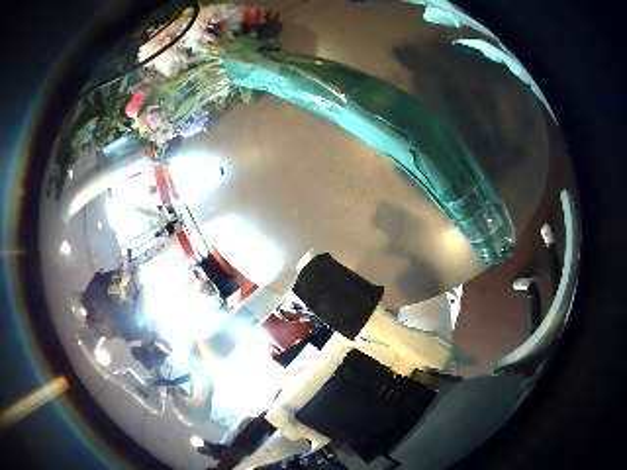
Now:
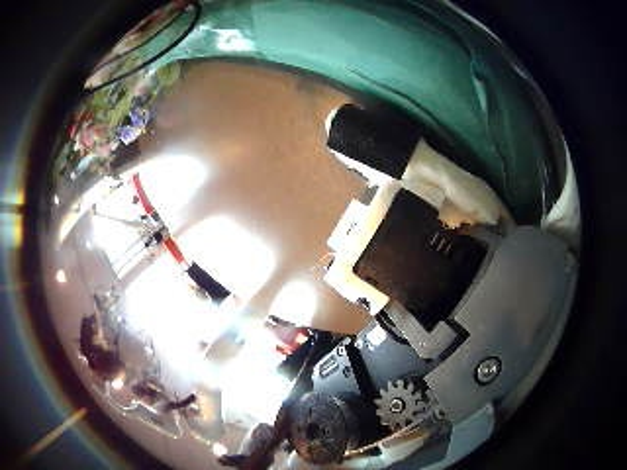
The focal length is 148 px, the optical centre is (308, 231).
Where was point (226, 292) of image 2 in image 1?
[233, 287]
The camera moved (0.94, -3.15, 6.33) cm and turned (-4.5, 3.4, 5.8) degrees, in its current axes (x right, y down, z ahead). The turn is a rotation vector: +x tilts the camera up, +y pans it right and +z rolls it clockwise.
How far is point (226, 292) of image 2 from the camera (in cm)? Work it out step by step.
In image 1: (233, 287)
Lens distortion: too large to triangulate
Estimated depth: about 91.9 cm
